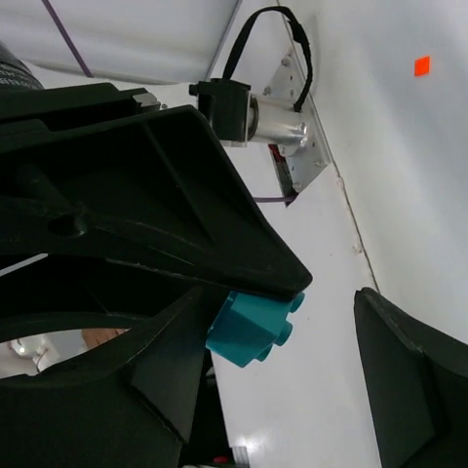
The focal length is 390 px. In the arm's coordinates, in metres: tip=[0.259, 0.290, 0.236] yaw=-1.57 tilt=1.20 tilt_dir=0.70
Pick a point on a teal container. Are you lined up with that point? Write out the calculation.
Teal container: pixel (253, 328)
Where the gripper would land if lowered vertically: (281, 294)
Gap right in the picture ≈ 0.004 m
Gap up in the picture ≈ -0.010 m
Picture right, in the arm's axes = (cos(yaw), sin(yaw)) = (cos(-1.57), sin(-1.57)) = (0.001, -1.000)
Picture up, in the arm's axes = (-sin(yaw), cos(yaw)) = (1.000, 0.001)
Move = gap right · picture right + gap up · picture up = 0.004 · (0.001, -1.000) + (-0.010) · (1.000, 0.001) = (-0.010, -0.004) m
Target = tip + move = (0.259, 0.290) + (-0.010, -0.004) = (0.249, 0.286) m
Distance to move = √((-0.010)² + (-0.004)²) = 0.011 m
Lined up (within 0.02 m)? 0.011 < 0.02, so yes
